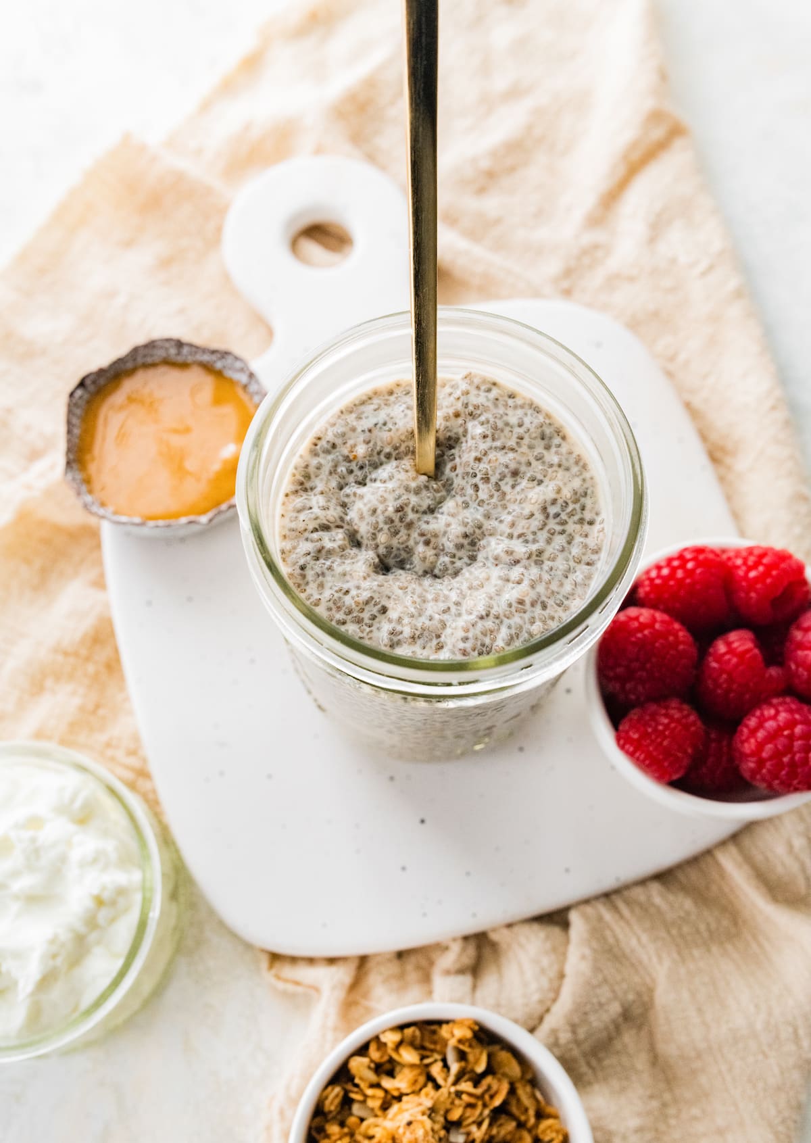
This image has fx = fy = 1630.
would the raspberry at (645, 658) be more than 2 inches across
Write 1 for yes and 0 for no.
=> 0
Estimate depth: the dark speckled rim bowl at (134, 362).
=> 17.2 inches
How wide must the gripper open to fit around the dark speckled rim bowl at (134, 362)?
=> 2.0 inches
Please work out how wide the small bowl of honey at (161, 436) is.
=> 2.2 inches
